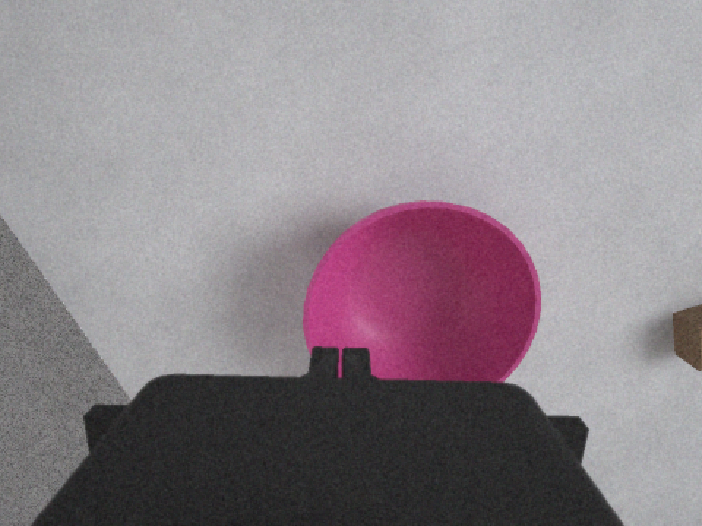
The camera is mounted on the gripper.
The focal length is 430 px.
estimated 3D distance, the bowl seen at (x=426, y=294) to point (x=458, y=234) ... 47 millimeters
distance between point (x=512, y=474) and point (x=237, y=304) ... 230 millimeters
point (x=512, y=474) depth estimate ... 71 millimeters
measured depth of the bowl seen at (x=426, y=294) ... 278 millimeters
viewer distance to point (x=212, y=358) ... 291 millimeters
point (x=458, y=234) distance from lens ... 254 millimeters
